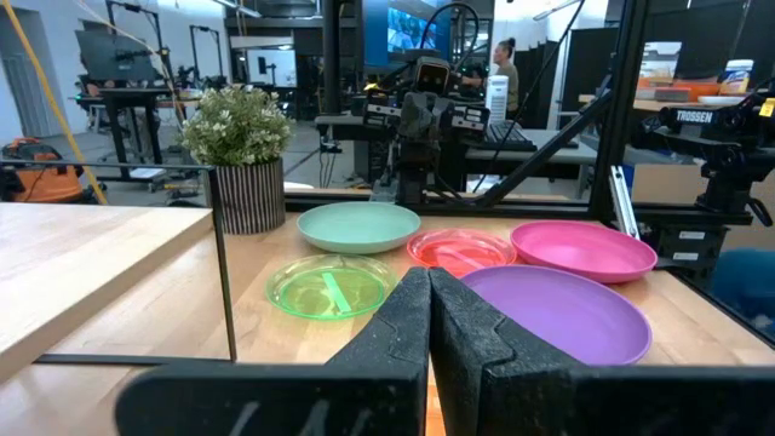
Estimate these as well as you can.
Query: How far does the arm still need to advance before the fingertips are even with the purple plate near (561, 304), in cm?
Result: ~29.3 cm
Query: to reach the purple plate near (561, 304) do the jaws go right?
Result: Yes
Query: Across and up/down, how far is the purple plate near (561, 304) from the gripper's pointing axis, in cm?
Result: 18.4 cm right; 18.7 cm down
